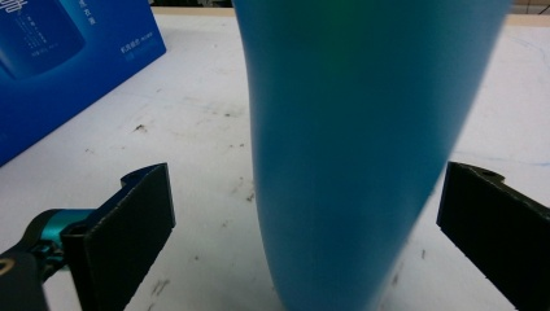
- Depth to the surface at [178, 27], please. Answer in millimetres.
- 408 millimetres
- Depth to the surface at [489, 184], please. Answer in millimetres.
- 75 millimetres
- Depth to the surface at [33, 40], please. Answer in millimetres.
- 225 millimetres
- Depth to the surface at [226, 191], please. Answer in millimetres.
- 177 millimetres
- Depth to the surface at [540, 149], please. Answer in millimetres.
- 166 millimetres
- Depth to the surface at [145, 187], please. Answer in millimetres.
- 80 millimetres
